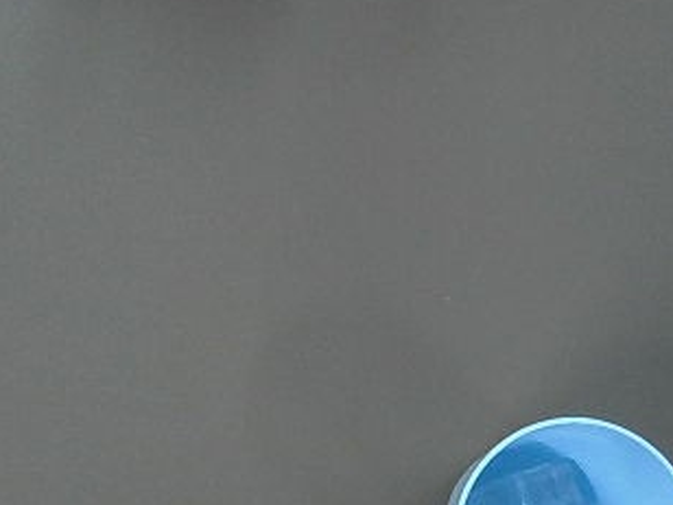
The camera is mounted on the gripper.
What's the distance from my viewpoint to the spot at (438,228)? Depth: 39.7 centimeters.
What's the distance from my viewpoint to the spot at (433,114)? Depth: 40.6 centimeters.
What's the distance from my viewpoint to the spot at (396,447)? Depth: 38.0 centimeters.
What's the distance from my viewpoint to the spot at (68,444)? Depth: 37.5 centimeters.
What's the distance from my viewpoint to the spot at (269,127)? Depth: 40.2 centimeters.
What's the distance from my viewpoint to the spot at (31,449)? Depth: 37.4 centimeters.
